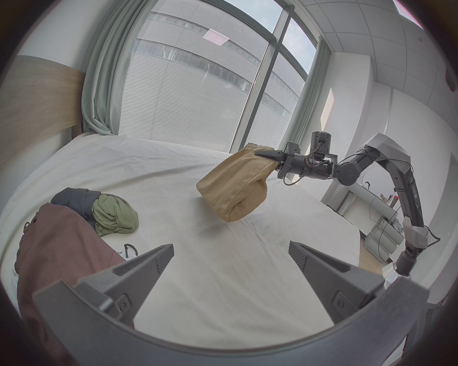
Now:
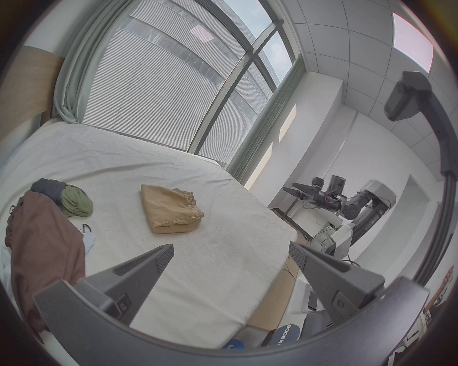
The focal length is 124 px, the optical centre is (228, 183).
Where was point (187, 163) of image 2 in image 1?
hidden
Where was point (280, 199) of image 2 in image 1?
[330, 194]
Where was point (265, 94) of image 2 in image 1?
[298, 84]
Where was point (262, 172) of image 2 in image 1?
hidden
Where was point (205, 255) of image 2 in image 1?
[289, 269]
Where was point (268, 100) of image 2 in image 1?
[302, 89]
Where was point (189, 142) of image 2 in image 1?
[229, 143]
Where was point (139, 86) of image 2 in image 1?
[172, 92]
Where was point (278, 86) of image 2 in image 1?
[308, 74]
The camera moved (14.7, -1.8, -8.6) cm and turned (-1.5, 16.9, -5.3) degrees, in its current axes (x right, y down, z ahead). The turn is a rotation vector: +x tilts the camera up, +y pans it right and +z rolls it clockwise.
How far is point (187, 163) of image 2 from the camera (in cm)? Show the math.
In image 1: hidden, so can't triangulate
Depth by eye ≈ 113.5 cm
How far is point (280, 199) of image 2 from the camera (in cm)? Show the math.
In image 1: (330, 194)
Lens distortion: too large to triangulate
Depth by eye ≈ 241.2 cm
